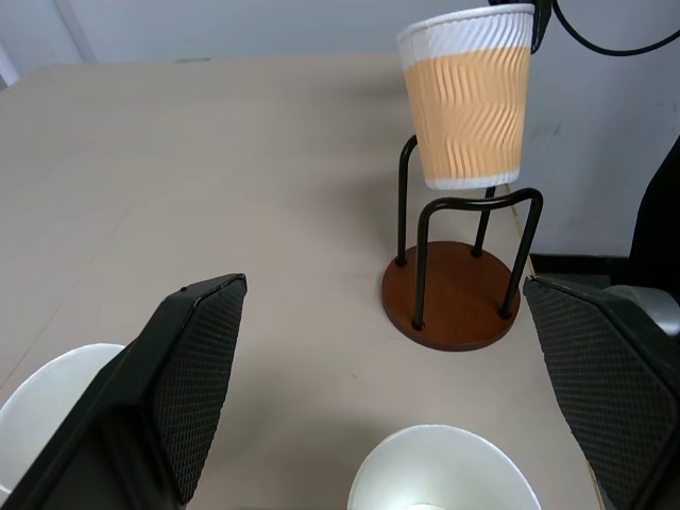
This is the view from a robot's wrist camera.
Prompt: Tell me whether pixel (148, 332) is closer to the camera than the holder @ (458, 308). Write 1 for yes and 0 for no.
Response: 1

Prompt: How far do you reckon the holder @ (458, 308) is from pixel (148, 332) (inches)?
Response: 10.3

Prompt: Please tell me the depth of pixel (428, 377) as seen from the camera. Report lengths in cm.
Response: 27.3

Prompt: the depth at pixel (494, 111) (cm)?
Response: 22.7

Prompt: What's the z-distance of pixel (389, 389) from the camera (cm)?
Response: 26.9

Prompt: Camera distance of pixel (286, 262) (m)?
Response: 0.356

